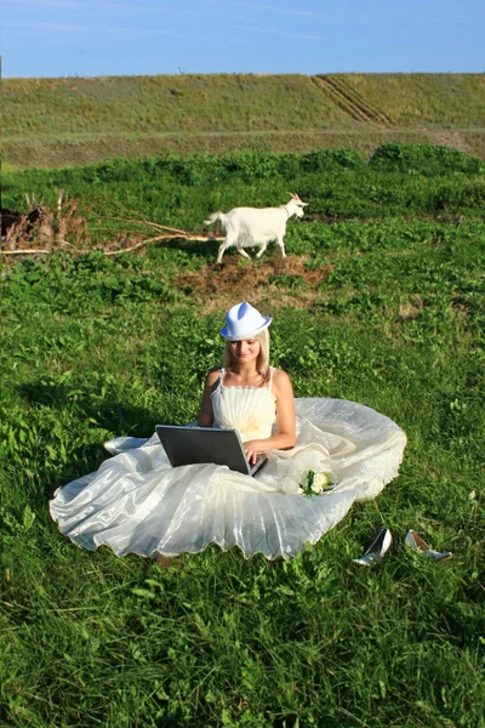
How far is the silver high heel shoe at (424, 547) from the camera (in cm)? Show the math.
Edges: (406, 533), (448, 558)
True span parallel to the image plane ≈ 26.3 cm
Span in pixels = √((448 − 406)² + (558 − 533)²) = 49 px
Focal length ≈ 750 px
Distance = focal length × true span / span in pixels = 750 × 26.3 / 49 = 402.6 cm
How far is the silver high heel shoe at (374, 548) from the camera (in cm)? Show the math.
Edges: (389, 529), (356, 564)
True span parallel to the image plane ≈ 26.0 cm
Span in pixels = √((389 − 356)² + (564 − 529)²) = 48 px
Distance = focal length × true span / span in pixels = 750 × 26.0 / 48 = 406.2 cm
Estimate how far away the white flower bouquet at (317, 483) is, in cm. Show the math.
Edges: (299, 484), (334, 484)
True span parallel to the image plane ≈ 21.0 cm
Span in pixels = 334 − 299 = 35 px
Distance = focal length × true span / span in pixels = 750 × 21.0 / 35 = 450.0 cm
